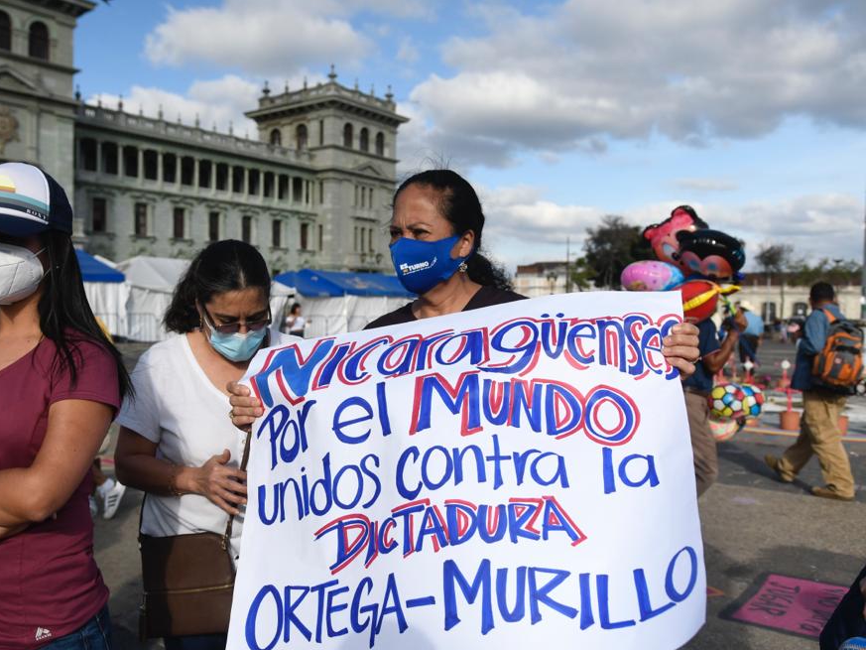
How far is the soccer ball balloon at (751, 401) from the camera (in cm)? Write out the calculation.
Opposite edges: (750, 384), (756, 417)
Physical size ≈ 32.8 cm
Size in the image = √((756 − 750)² + (417 − 384)²) = 34 px
Focal length ≈ 770 px
Distance = focal length × physical size / size in the image = 770 × 32.8 / 34 = 742.8 cm
